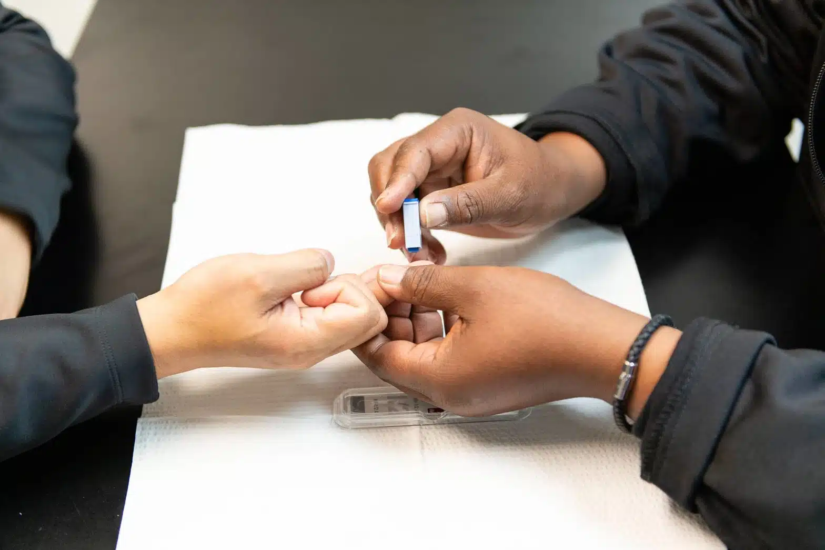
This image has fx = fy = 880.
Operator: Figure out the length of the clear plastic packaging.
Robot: I make the clear plastic packaging about 11.1 centimeters.
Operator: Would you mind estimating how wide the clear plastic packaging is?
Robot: Looks like 2.0 centimeters.
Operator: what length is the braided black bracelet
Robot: I make the braided black bracelet about 5.9 centimeters.
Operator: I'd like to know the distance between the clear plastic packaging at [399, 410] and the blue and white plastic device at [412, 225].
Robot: About 10.8 centimeters apart.
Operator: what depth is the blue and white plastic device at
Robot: 50.8 centimeters, roughly.
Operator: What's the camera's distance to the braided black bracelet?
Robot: 45.0 centimeters.
